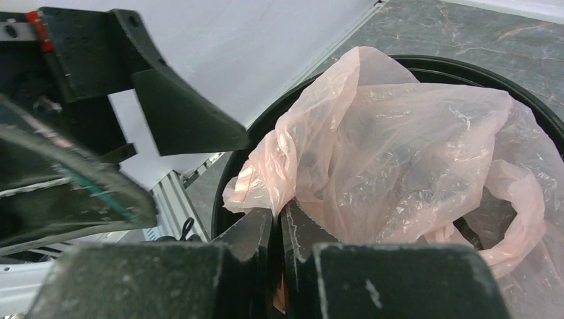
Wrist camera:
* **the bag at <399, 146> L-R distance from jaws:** right: 6.6 cm
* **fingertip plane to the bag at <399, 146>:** 2.3 cm
